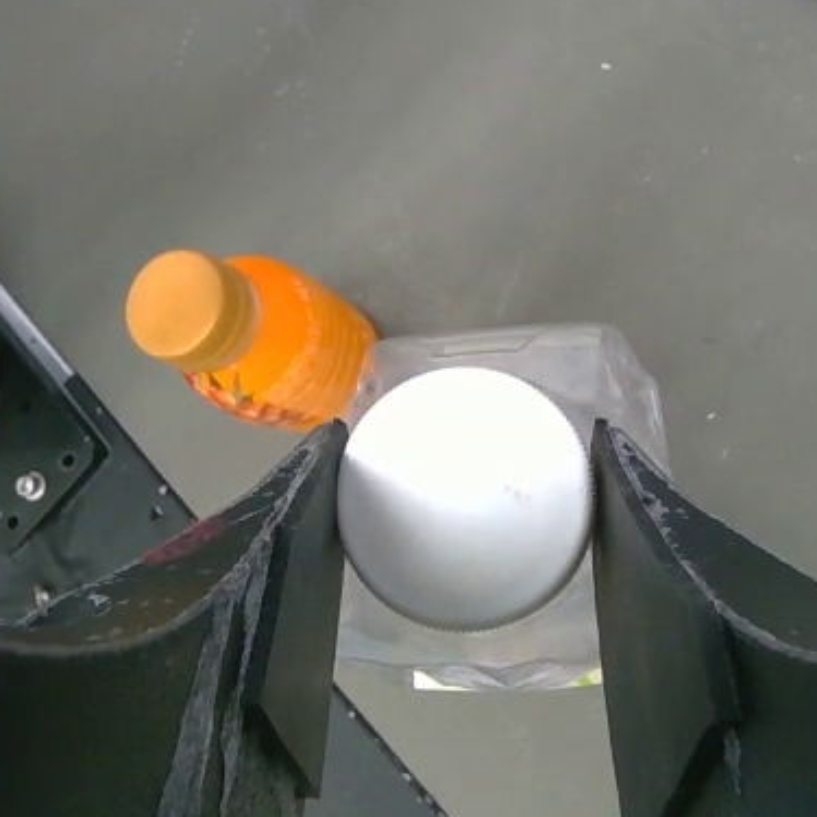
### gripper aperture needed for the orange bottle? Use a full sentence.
The real width of the orange bottle is roughly 5.7 cm.

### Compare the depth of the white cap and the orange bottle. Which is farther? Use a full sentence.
Between the orange bottle and the white cap, the one that lies farther from the camera is the orange bottle.

